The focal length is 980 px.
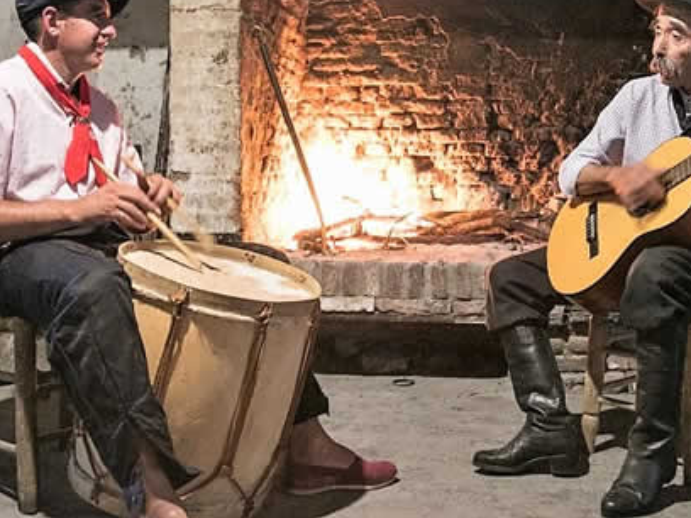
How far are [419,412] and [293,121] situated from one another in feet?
8.58

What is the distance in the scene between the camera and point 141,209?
2.66m

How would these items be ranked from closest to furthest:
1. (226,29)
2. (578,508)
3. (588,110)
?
(578,508)
(226,29)
(588,110)

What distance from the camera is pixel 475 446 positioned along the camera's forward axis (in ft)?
11.8

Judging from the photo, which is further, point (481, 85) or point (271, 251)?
point (481, 85)

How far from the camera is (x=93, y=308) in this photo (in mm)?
2362

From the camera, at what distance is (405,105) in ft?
20.5

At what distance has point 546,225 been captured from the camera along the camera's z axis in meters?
5.57

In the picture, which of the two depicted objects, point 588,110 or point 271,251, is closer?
point 271,251

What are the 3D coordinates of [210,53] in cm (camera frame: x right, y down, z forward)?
(-69, -105, 496)

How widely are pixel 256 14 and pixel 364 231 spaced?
1.43 metres

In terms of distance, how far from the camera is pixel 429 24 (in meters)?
6.18

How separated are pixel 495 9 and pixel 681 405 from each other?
3.65 m

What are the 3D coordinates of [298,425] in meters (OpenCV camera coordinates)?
(-0.14, 0.51, 3.02)

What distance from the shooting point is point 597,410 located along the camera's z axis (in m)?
3.39

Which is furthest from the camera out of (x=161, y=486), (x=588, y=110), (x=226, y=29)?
(x=588, y=110)

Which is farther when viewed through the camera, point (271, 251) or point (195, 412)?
point (271, 251)

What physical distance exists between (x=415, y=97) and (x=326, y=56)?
2.06 feet

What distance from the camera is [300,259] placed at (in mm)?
4801

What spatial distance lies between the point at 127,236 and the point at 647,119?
5.64 feet

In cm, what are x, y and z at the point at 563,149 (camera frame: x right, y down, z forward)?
(136, -68, 612)

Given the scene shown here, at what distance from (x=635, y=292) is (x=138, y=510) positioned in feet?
4.99

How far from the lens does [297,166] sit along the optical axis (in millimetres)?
6113
